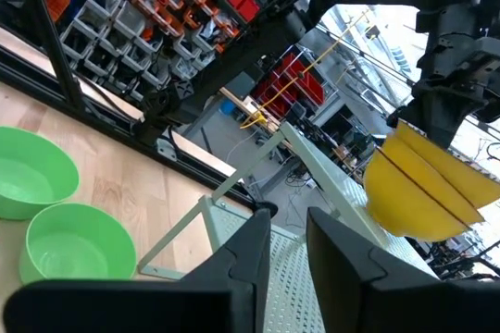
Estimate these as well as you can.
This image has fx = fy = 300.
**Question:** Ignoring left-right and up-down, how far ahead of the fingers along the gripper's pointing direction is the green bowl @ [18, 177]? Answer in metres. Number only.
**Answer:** 0.246

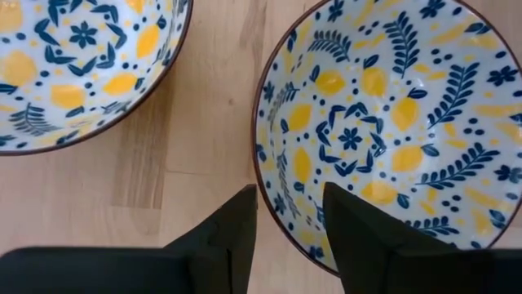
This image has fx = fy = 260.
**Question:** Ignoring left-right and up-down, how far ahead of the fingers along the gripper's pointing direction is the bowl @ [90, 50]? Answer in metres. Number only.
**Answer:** 0.061

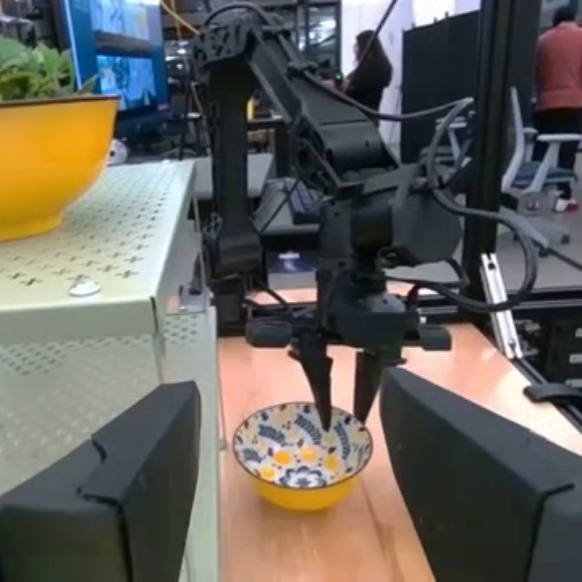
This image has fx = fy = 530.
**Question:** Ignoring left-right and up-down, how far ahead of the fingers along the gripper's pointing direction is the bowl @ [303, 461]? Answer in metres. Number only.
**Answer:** 0.316

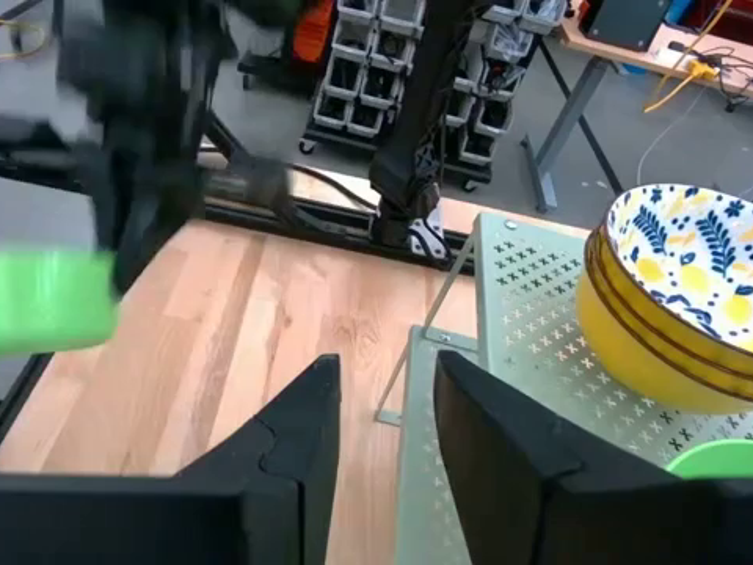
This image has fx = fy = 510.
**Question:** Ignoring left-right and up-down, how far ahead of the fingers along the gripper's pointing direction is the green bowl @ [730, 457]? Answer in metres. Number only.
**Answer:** 0.064

